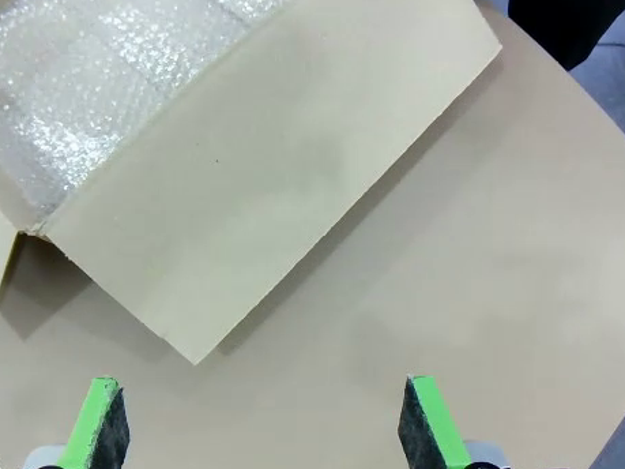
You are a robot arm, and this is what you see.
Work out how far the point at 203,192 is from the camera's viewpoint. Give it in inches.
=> That's 10.9 inches.
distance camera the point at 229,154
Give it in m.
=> That's 0.279 meters.
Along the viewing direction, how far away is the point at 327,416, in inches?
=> The depth is 13.3 inches.
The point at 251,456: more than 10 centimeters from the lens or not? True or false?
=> true
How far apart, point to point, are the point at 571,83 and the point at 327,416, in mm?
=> Looks like 368 millimeters.
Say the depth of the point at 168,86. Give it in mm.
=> About 359 millimeters.
